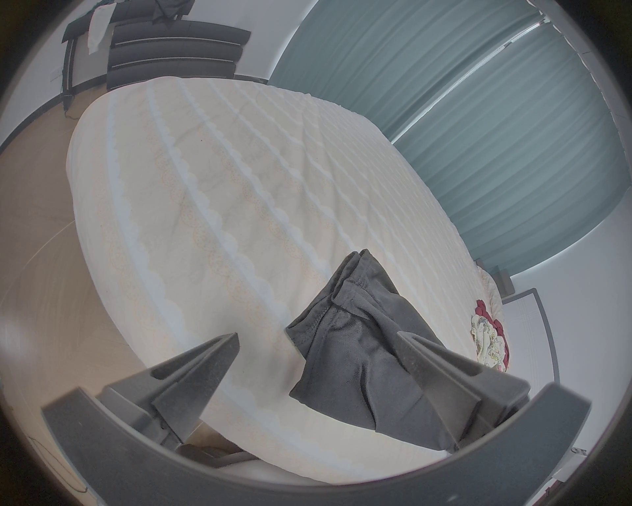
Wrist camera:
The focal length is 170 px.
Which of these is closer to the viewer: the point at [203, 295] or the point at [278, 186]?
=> the point at [203, 295]
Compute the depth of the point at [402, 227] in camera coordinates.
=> 41.1 cm
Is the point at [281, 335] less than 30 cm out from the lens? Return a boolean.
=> true
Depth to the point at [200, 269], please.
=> 13.2 cm
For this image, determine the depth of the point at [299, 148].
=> 30.2 cm
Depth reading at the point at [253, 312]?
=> 14.3 cm
